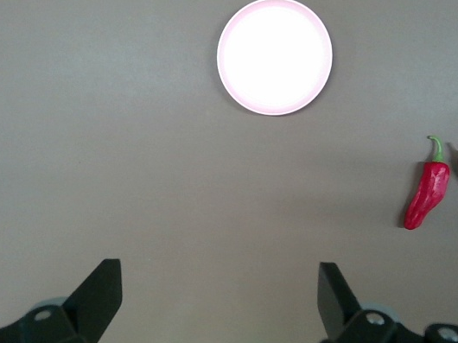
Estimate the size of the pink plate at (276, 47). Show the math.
Physical size: about 19.6 cm
Edges: (233, 97), (315, 15)
Size in the image = sqrt((315 - 233)^2 + (97 - 15)^2) = 116 px
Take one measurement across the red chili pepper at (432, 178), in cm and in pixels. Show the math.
Physical size: about 15.0 cm
Edges: (418, 226), (442, 148)
Size in the image = sqrt((442 - 418)^2 + (226 - 148)^2) = 82 px
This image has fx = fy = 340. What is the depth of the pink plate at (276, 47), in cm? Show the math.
Depth = focal length * physical size / size in the image = 340 * 19.6 / 116 = 57.4 cm
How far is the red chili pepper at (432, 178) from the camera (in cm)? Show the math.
Depth = focal length * physical size / size in the image = 340 * 15.0 / 82 = 62.2 cm
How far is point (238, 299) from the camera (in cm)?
67.3
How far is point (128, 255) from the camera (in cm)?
66.9
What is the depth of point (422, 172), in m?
0.62
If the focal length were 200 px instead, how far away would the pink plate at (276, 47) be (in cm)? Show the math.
Depth = focal length * physical size / size in the image = 200 * 19.6 / 116 = 33.8 cm
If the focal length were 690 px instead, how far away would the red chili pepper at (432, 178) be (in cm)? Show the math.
Depth = focal length * physical size / size in the image = 690 * 15.0 / 82 = 126.2 cm
